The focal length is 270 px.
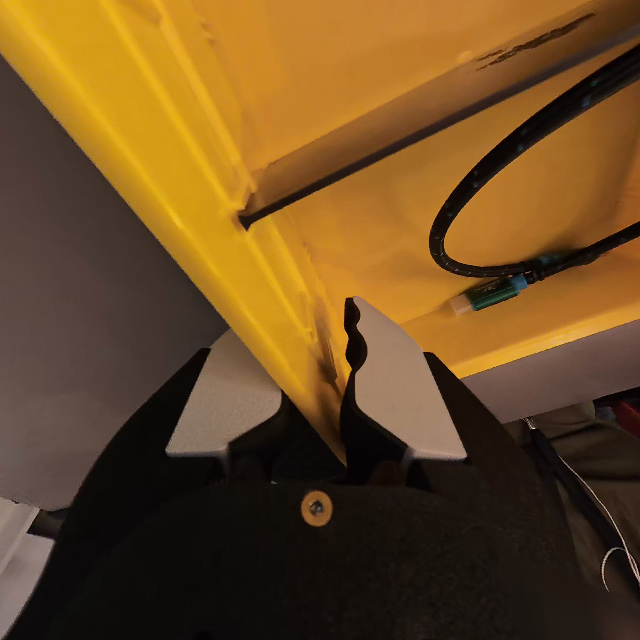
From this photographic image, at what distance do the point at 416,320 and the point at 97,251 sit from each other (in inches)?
7.97

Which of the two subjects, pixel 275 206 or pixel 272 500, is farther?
pixel 275 206

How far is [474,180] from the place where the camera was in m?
0.093

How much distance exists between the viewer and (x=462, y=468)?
0.060 m

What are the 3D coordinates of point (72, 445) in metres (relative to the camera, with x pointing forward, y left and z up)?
(0.243, 0.224, -0.114)

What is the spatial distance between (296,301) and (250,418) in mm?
46

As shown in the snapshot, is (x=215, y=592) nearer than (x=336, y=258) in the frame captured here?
Yes

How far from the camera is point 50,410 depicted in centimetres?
21.1

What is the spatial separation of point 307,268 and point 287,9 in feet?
0.312

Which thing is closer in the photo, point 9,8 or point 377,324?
point 9,8

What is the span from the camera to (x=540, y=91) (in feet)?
0.392

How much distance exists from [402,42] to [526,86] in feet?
0.235

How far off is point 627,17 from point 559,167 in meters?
0.097

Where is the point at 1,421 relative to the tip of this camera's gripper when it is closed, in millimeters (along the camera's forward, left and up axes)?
(68, 250, -89)

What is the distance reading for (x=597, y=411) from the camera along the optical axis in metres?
0.406

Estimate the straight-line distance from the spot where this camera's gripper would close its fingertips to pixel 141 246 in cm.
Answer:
10.0

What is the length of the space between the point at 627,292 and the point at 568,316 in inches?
1.37

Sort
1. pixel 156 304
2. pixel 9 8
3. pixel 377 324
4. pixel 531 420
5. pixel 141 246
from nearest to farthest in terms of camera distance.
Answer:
pixel 9 8, pixel 377 324, pixel 141 246, pixel 156 304, pixel 531 420

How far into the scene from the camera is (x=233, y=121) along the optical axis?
98 mm

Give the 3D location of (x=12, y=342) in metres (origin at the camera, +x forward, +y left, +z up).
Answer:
(0.169, 0.194, -0.014)

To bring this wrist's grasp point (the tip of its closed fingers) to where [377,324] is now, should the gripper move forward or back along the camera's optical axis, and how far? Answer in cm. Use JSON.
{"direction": "back", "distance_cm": 3.7}

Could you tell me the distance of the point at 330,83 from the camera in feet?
0.361

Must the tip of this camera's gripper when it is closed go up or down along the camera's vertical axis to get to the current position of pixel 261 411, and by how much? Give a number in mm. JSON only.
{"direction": "down", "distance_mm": 33}

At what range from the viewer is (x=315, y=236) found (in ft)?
0.495

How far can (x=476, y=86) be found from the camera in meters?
0.074

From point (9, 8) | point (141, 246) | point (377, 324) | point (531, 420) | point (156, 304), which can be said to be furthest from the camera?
point (531, 420)

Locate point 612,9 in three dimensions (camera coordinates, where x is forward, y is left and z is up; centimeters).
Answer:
(8.1, -8.9, 9.4)
